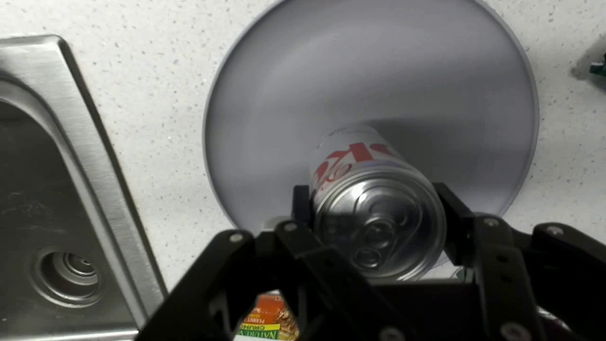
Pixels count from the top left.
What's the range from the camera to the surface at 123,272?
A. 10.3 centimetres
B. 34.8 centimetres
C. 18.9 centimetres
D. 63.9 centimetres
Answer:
B
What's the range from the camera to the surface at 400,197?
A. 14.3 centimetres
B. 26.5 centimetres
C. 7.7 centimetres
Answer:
A
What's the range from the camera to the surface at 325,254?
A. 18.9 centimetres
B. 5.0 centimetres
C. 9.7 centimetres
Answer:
C
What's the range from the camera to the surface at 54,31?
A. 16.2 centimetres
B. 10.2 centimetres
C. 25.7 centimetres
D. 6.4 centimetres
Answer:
C
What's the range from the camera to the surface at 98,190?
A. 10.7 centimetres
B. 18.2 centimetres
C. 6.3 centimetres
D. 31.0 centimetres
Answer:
D
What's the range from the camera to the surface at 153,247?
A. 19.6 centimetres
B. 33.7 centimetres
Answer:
B
